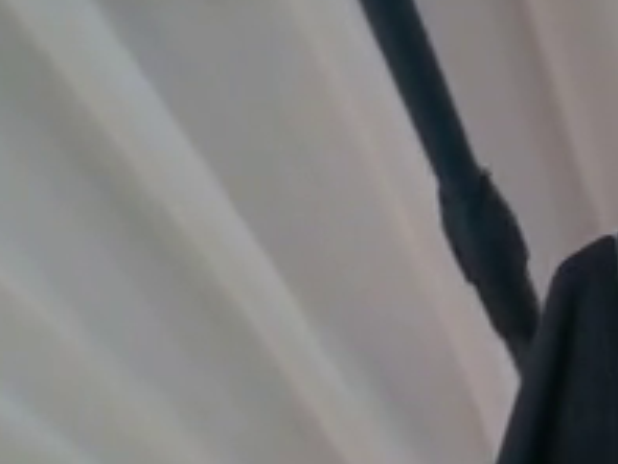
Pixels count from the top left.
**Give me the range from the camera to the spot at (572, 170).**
About 82.4 centimeters.

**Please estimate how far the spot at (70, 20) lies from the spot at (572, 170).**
Just about 38.0 centimeters.

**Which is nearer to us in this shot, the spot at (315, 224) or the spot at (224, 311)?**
It looks like the spot at (315, 224) is nearer.

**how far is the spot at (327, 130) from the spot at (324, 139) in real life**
About 1.3 centimeters apart.

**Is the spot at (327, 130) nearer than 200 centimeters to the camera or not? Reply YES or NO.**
YES.

